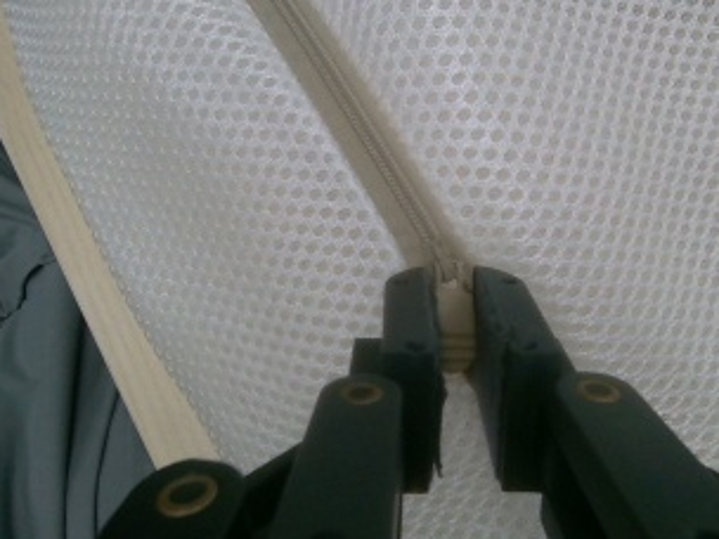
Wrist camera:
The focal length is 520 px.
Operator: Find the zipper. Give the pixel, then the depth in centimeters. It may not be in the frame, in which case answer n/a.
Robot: x=339, y=112, 11.2 cm
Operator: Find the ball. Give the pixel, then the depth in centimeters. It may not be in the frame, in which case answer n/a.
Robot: n/a
